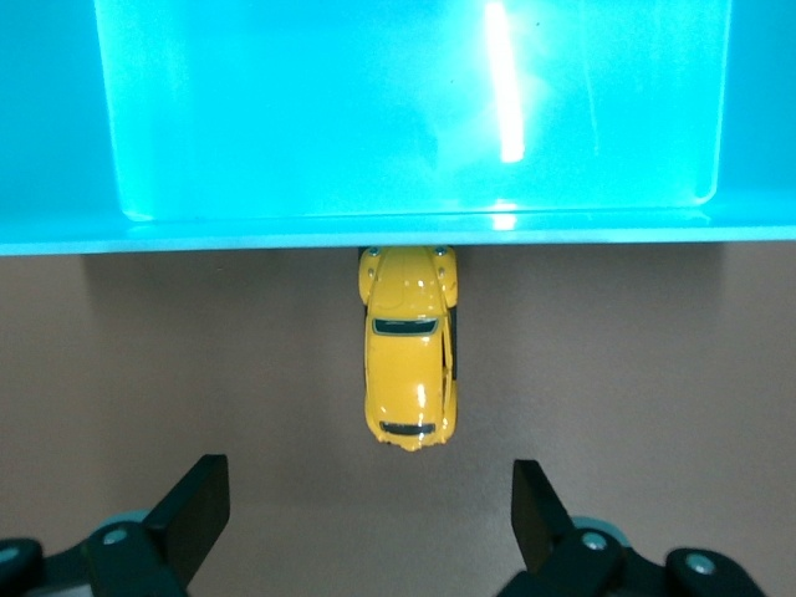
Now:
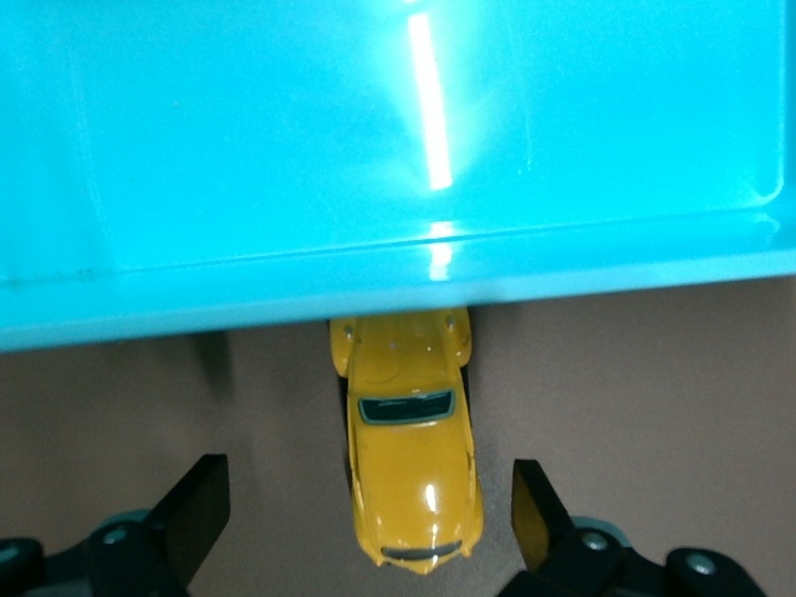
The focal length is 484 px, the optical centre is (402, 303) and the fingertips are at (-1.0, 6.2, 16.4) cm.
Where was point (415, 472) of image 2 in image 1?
[406, 370]
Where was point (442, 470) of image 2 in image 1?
[424, 370]
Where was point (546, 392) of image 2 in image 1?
[517, 333]
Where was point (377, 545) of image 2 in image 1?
[377, 416]
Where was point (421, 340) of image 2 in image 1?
[418, 282]
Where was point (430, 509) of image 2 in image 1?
[414, 395]
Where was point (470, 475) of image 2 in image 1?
[446, 378]
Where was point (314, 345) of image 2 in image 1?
[349, 283]
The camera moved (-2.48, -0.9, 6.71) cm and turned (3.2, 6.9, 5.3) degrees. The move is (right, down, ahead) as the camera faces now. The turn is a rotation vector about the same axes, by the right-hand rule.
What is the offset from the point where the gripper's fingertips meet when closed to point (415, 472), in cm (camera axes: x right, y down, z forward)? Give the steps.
Match in image 1: (406, 370)
Lens distortion: small
Without the rotation = (406, 370) rotated by (-3.2, -6.9, -5.3) degrees = (355, 400)
Disparity in y = 400 - 472 = -72 px
Pixels from centre = 400 - 303 = 97 px
Depth = (focal length * move down - pixels from centre * move ahead) / disparity = (484 * (-0.9) - 97 * 6.71) / (-72) = (-435.6 - 650.87) / (-72) = -1086.47 / (-72) = 15.1 cm
Right of the camera = (x - centre x) * depth / focal length = (415 - 402) * 15.1 / 484 = 0.4 cm
Down from the camera = (y - centre y) * depth / focal length = (472 - 303) * 15.1 / 484 = 5.3 cm
Offset = (right, down, depth) - fingertips = (0.4, 5.3, 15.1) - (-1.0, 6.2, 16.4) = (1.4, -0.9, -1.3) cm
Is that point where the fingertips would close? maybe
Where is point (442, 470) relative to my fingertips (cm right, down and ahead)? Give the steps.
Match in image 1: (424, 370)
Lens distortion: small
Without the rotation = (424, 370) rotated by (-3.2, -6.9, -5.3) degrees = (373, 398)
Disparity in y = 398 - 470 = -72 px
Pixels from centre = 398 - 303 = 95 px
Depth = (focal length * move down - pixels from centre * move ahead) / disparity = (484 * (-0.9) - 95 * 6.71) / (-72) = (-435.6 - 637.45) / (-72) = -1073.05 / (-72) = 14.9 cm
Right of the camera = (x - centre x) * depth / focal length = (442 - 402) * 14.9 / 484 = 1.2 cm
Down from the camera = (y - centre y) * depth / focal length = (470 - 303) * 14.9 / 484 = 5.1 cm
Offset = (right, down, depth) - fingertips = (1.2, 5.1, 14.9) - (-1.0, 6.2, 16.4) = (2.2, -1.1, -1.5) cm
Is that point where the fingertips would close? maybe
